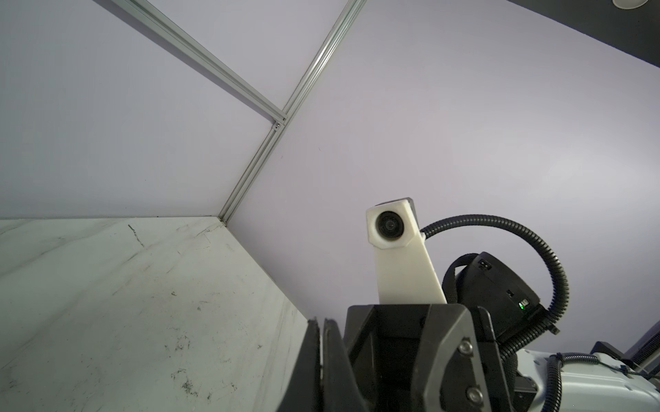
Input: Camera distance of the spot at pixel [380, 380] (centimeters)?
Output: about 14 centimeters
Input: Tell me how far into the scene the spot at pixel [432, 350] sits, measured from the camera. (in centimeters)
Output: about 11 centimeters
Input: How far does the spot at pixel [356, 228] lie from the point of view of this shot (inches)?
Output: about 27 inches
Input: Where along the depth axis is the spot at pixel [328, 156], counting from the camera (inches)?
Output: about 29 inches
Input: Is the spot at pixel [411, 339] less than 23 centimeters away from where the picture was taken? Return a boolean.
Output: true
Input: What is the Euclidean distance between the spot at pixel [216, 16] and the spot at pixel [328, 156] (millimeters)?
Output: about 411 millimeters
